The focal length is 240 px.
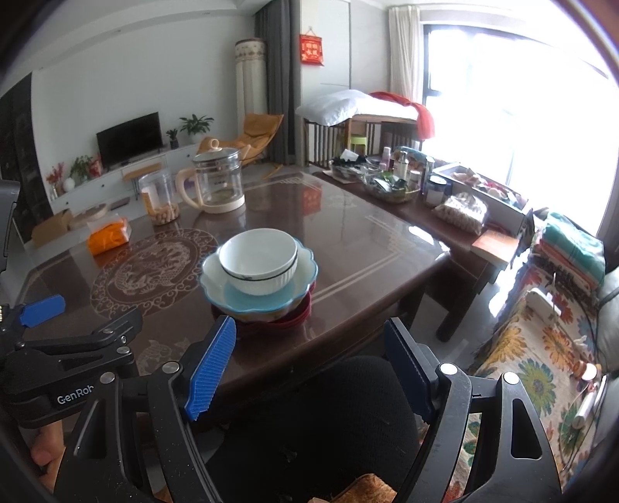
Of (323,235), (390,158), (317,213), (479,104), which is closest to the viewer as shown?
(323,235)

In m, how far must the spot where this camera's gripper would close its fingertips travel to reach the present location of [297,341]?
0.24

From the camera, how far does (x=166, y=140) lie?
235.4cm

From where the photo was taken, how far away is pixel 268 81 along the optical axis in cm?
232.0

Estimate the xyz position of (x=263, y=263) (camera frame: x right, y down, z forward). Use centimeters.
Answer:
(-6.3, 1.1, 35.4)

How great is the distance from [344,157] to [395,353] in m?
1.14

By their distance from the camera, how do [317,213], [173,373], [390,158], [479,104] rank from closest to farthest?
[173,373]
[317,213]
[390,158]
[479,104]

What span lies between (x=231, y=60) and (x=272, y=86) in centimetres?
77.5

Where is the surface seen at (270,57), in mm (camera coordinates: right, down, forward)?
(-424, -2378, 2108)

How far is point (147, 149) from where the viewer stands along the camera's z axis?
7.385 feet

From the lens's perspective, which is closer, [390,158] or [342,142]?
[390,158]

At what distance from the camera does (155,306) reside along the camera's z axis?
391 mm

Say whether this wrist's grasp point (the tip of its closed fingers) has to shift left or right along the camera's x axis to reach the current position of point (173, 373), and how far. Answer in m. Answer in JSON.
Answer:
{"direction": "left", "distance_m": 0.052}

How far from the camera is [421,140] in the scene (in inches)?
95.07

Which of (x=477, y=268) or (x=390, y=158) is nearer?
(x=477, y=268)

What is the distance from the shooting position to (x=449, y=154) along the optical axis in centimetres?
254.5

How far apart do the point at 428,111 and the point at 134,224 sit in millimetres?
2995

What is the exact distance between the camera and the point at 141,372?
0.28 m

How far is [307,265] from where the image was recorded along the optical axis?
0.36 m

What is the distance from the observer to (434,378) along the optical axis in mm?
73

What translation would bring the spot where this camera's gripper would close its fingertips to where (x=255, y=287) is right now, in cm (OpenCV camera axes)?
(-6.8, 0.5, 18.2)

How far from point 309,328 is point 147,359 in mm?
275

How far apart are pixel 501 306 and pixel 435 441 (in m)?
1.46

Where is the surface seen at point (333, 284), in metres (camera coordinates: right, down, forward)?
(0.051, 0.053, 0.447)

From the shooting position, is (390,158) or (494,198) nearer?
(494,198)

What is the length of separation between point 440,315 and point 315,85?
8.491 ft

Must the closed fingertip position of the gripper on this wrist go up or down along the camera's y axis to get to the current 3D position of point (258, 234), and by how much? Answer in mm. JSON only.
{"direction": "up", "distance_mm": 71}
